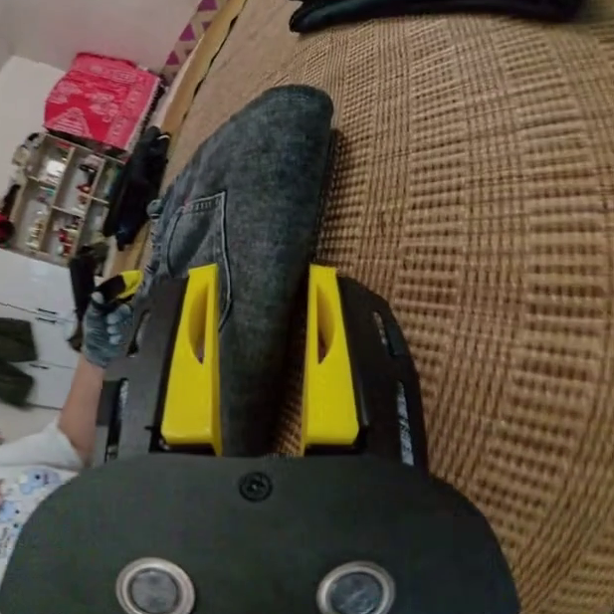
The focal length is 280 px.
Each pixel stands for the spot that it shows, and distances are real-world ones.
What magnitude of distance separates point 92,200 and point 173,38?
68.48 inches

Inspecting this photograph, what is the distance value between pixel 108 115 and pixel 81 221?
3.508 feet

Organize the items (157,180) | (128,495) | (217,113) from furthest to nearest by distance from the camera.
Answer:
(157,180)
(217,113)
(128,495)

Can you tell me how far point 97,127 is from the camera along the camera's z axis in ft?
5.807

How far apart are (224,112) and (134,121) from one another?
246.6cm

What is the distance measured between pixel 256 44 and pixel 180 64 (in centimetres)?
240.0

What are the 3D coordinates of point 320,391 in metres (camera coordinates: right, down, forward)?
(0.004, 0.023, 0.075)

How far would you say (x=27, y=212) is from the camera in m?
1.838

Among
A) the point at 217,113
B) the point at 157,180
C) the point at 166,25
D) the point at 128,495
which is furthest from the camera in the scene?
the point at 166,25

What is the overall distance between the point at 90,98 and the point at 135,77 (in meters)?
0.503

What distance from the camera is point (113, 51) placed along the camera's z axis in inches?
60.74

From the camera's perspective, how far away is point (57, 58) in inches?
55.96

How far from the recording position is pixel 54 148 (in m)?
1.812

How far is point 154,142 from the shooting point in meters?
0.716

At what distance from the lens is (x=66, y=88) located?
4.958 feet

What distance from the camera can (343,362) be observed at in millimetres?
82

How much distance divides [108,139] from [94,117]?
30.3 cm

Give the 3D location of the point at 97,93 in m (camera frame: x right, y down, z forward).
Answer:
(-1.954, -1.995, 1.671)

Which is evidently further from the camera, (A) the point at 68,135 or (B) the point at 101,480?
(A) the point at 68,135

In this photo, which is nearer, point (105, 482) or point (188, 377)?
point (105, 482)

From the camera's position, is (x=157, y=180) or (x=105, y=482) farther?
(x=157, y=180)

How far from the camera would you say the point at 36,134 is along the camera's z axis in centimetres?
164.4

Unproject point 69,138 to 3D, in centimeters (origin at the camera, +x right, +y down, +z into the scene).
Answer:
(-233.0, -161.3, 180.5)
